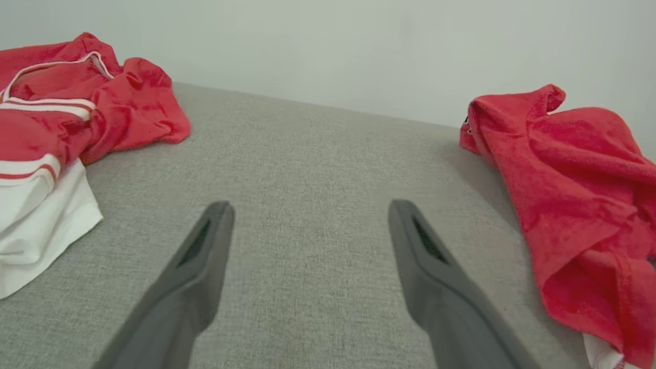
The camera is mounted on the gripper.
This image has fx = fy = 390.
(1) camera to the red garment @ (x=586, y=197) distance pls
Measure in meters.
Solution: 0.269m
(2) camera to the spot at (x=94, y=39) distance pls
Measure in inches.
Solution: 15.4in
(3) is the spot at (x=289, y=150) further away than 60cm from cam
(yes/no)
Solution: no
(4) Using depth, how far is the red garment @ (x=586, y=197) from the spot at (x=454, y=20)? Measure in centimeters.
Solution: 42.6cm
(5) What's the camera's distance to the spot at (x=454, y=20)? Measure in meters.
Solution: 0.604m
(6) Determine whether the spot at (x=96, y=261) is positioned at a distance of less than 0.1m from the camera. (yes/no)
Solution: no
